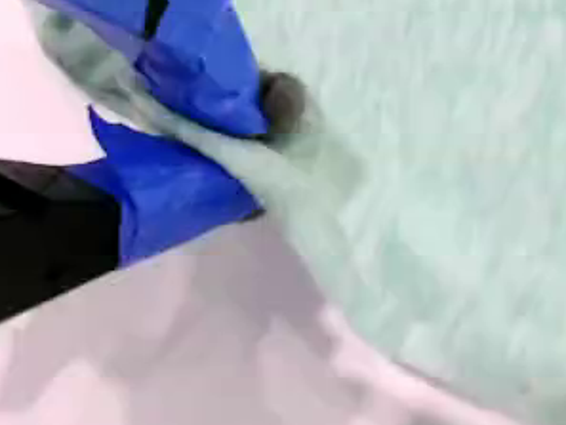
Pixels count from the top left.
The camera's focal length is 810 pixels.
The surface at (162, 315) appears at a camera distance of 15 centimetres.
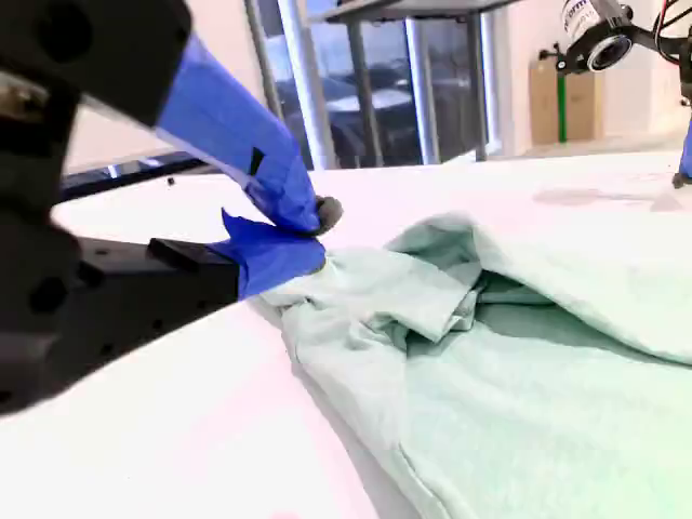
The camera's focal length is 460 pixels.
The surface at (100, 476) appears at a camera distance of 15 centimetres.
